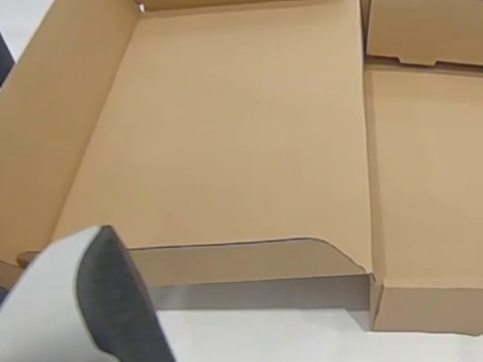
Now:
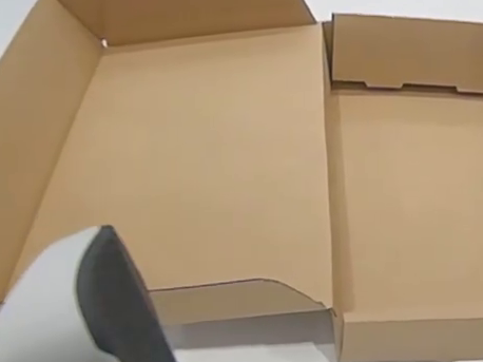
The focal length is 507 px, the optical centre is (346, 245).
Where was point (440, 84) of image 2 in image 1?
[472, 63]
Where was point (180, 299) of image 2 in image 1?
[223, 256]
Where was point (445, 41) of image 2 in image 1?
[481, 19]
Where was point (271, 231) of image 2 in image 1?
[310, 197]
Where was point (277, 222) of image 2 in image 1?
[317, 188]
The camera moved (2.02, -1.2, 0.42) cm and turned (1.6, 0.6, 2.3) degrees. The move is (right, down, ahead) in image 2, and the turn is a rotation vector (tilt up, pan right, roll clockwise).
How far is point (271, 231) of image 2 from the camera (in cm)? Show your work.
Match in image 1: (310, 197)
Lens distortion: small
Corrected for the turn = (310, 197) rotated by (-1.6, -0.6, -2.3) degrees = (303, 213)
Parallax in x = 303 - 271 = 32 px
Pixels from centre = 303 - 346 = -43 px
Depth = (focal length * move right - pixels from centre * move ahead) / parallax = (507 * 2.02 - (-43) * 0.42) / 32 = (1024.14 - (-18.06)) / 32 = 1042.2 / 32 = 32.6 cm
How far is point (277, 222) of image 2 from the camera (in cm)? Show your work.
Match in image 1: (317, 188)
Lens distortion: small
Corrected for the turn = (317, 188) rotated by (-1.6, -0.6, -2.3) degrees = (310, 204)
Parallax in x = 310 - 277 = 33 px
Pixels from centre = 310 - 346 = -36 px
Depth = (focal length * move right - pixels from centre * move ahead) / parallax = (507 * 2.02 - (-36) * 0.42) / 33 = (1024.14 - (-15.12)) / 33 = 1039.26 / 33 = 31.5 cm
